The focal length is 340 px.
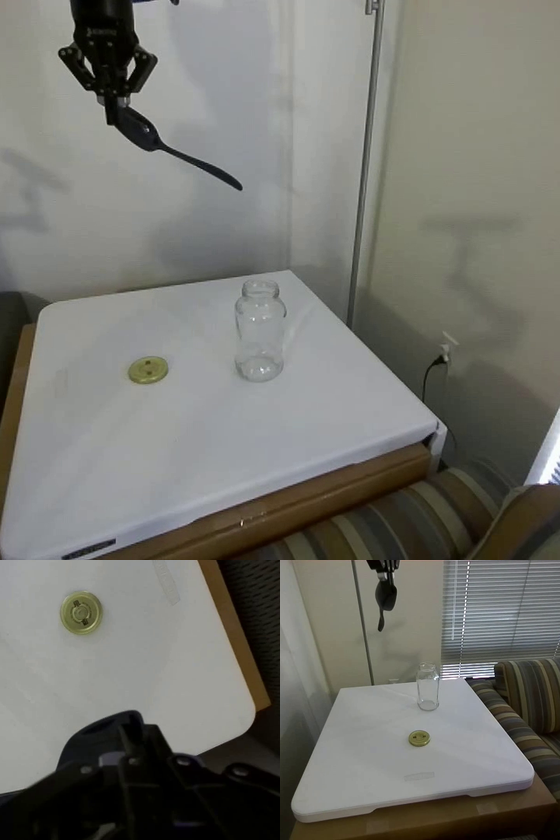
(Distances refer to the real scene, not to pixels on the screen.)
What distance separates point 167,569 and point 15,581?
0.239 meters

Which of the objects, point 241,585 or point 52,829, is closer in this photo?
point 52,829

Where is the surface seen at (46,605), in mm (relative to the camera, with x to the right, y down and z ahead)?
(-148, -153, 534)

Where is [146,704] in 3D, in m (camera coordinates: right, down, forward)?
(0.010, 0.009, 0.616)

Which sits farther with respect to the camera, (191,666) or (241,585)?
(241,585)

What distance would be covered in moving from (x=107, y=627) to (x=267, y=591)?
29.5 cm

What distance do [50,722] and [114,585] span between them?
25.5 centimetres

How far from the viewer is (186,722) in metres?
0.639

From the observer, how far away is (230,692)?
2.088 feet

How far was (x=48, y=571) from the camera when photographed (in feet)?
1.708

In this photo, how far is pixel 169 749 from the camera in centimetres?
14.5

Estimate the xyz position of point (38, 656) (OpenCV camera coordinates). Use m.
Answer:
(-0.170, -0.074, 0.556)

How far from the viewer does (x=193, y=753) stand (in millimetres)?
660

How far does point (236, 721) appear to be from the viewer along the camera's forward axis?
65.4 cm

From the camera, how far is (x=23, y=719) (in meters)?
0.583

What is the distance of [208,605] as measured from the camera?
583 millimetres

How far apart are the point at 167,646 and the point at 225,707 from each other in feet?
0.512

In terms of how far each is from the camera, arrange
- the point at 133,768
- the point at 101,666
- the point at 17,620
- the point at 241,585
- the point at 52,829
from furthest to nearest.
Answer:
the point at 241,585
the point at 101,666
the point at 17,620
the point at 133,768
the point at 52,829

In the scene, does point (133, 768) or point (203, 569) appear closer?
point (133, 768)

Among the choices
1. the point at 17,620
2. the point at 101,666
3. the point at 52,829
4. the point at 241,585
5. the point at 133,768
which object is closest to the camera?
the point at 52,829

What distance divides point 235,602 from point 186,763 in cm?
59.7

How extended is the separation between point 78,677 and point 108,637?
0.277 ft

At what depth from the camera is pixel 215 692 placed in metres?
0.632
